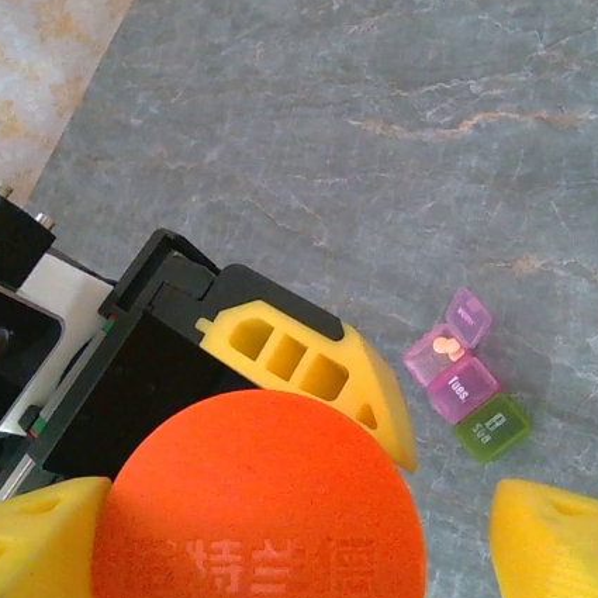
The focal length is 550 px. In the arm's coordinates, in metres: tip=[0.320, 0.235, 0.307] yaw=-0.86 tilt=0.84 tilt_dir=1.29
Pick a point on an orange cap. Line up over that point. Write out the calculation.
Orange cap: at (256, 521)
Where the gripper would land: (306, 504)
Error right in the image ~ 0.000 m
Error up in the image ~ 0.000 m
Image right, in the arm's axes = (cos(yaw), sin(yaw)) = (cos(-0.86), sin(-0.86)) = (0.652, -0.758)
Image up, in the arm's axes = (-sin(yaw), cos(yaw)) = (0.758, 0.652)
Move = error right * image right + error up * image up = 0.000 * (0.652, -0.758) + 0.000 * (0.758, 0.652) = (0.000, 0.000) m
New position = tip + move = (0.320, 0.235) + (0.000, 0.000) = (0.320, 0.235) m
Distance to move = sqrt(0.000**2 + 0.000**2) = 0.000 m
Lined up to begin with (within 0.02 m)? 0.000 < 0.02, so yes
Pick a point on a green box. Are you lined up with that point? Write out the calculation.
Green box: at (491, 425)
Where the gripper would land: (306, 504)
Error right in the image ~ -0.030 m, ignoring height (the point only appears right of the landing spot because of the viewpoint)
Error up in the image ~ 0.011 m
Image right, in the arm's axes = (cos(yaw), sin(yaw)) = (cos(-0.86), sin(-0.86)) = (0.652, -0.758)
Image up, in the arm's axes = (-sin(yaw), cos(yaw)) = (0.758, 0.652)
Move = error right * image right + error up * image up = -0.030 * (0.652, -0.758) + 0.011 * (0.758, 0.652) = (-0.011, 0.030) m
New position = tip + move = (0.320, 0.235) + (-0.011, 0.030) = (0.309, 0.265) m
Distance to move = sqrt((-0.011)**2 + 0.030**2) = 0.032 m
Lined up (within 0.02 m)? 0.032 >= 0.02, so no
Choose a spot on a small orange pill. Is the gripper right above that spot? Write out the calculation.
Small orange pill: at (445, 346)
Where the gripper would land: (306, 504)
Error right in the image ~ -0.059 m, ignoring height (the point only appears right of the landing spot because of the viewpoint)
Error up in the image ~ 0.062 m
Image right, in the arm's axes = (cos(yaw), sin(yaw)) = (cos(-0.86), sin(-0.86)) = (0.652, -0.758)
Image up, in the arm's axes = (-sin(yaw), cos(yaw)) = (0.758, 0.652)
Move = error right * image right + error up * image up = -0.059 * (0.652, -0.758) + 0.062 * (0.758, 0.652) = (0.009, 0.085) m
New position = tip + move = (0.320, 0.235) + (0.009, 0.085) = (0.329, 0.320) m
Distance to move = sqrt(0.009**2 + 0.085**2) = 0.085 m
Lined up (within 0.02 m)? 0.085 >= 0.02, so no
